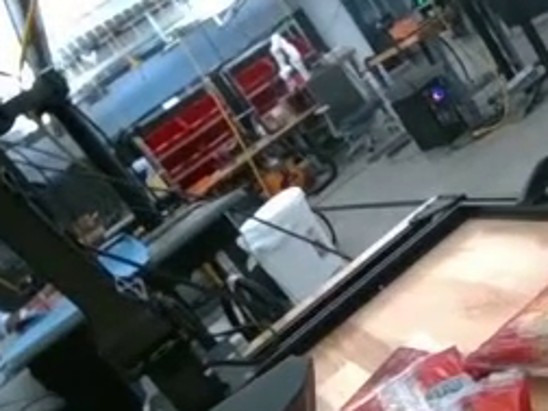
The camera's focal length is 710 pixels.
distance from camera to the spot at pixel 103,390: 118.2 cm
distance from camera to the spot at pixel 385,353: 64.8 cm
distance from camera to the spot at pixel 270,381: 9.3 cm
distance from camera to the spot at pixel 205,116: 490.6 cm
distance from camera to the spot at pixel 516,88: 447.0 cm
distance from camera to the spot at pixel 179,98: 489.4 cm
